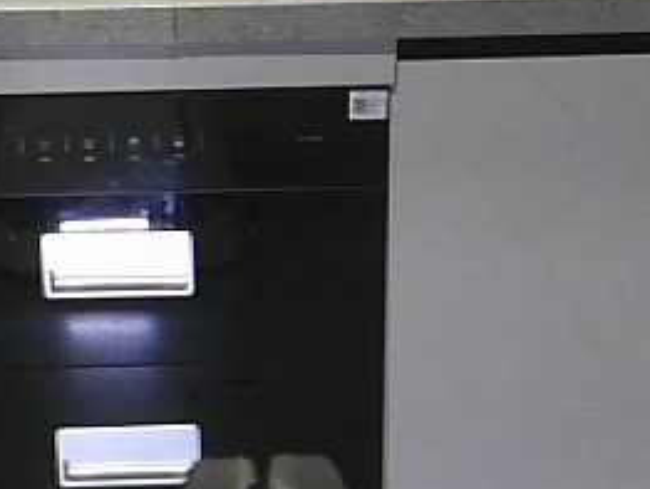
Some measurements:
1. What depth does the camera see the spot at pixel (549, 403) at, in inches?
Close to 55.7 inches.
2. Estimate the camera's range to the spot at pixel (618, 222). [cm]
Estimated at 133.8 centimeters.
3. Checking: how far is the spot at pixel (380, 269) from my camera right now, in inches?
53.0 inches, roughly.
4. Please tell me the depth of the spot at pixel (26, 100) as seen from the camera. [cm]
Looks like 125.5 centimeters.
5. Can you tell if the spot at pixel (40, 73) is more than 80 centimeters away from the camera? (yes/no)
yes
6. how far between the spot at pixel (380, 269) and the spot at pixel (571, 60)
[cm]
It comes to 29.7 centimeters.
